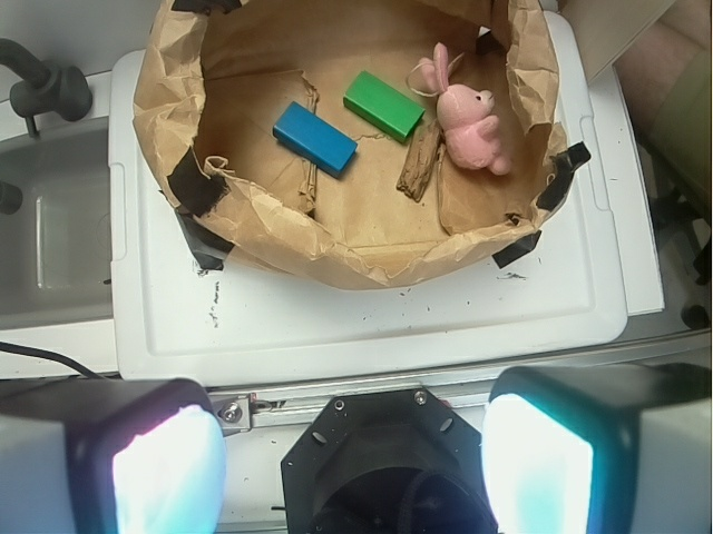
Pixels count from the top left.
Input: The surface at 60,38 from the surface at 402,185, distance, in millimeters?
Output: 325 mm
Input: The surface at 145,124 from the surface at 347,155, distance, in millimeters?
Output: 144 mm
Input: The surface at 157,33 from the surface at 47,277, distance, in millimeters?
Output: 249 mm
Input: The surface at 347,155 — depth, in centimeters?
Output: 28.7 cm
